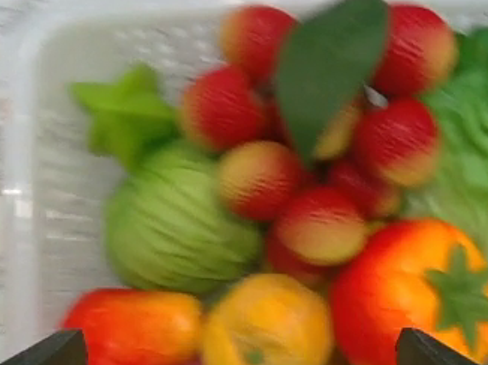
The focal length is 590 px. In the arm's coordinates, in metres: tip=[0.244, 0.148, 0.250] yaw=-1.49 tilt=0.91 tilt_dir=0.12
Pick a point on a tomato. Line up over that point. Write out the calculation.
Tomato: at (416, 295)
Spot straight below the gripper: (255, 320)
Gap right in the picture: about 0.066 m
Gap up in the picture: about 0.011 m
Picture right, in the arm's axes = (cos(yaw), sin(yaw)) = (cos(-1.49), sin(-1.49)) = (0.081, -0.997)
Picture up, in the arm's axes = (-sin(yaw), cos(yaw)) = (0.997, 0.081)
Move = gap right * picture right + gap up * picture up = 0.066 * (0.081, -0.997) + 0.011 * (0.997, 0.081) = (0.016, -0.065) m
New position = tip + move = (0.244, 0.148) + (0.016, -0.065) = (0.260, 0.083) m
Distance to move = sqrt(0.016^2 + (-0.065)^2) = 0.067 m
Lined up before moving (within 0.02 m)? 0.067 >= 0.02, so no
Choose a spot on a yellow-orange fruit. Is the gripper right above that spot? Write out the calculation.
Yellow-orange fruit: at (267, 337)
Spot straight below the gripper: (255, 320)
Gap right in the picture: about 0.004 m
Gap up in the picture: about -0.007 m
Picture right, in the arm's axes = (cos(yaw), sin(yaw)) = (cos(-1.49), sin(-1.49)) = (0.081, -0.997)
Picture up, in the arm's axes = (-sin(yaw), cos(yaw)) = (0.997, 0.081)
Move = gap right * picture right + gap up * picture up = 0.004 * (0.081, -0.997) + (-0.007) * (0.997, 0.081) = (-0.007, -0.005) m
New position = tip + move = (0.244, 0.148) + (-0.007, -0.005) = (0.237, 0.143) m
Distance to move = sqrt((-0.007)^2 + (-0.005)^2) = 0.009 m
Lined up (within 0.02 m)? 0.009 < 0.02, so yes
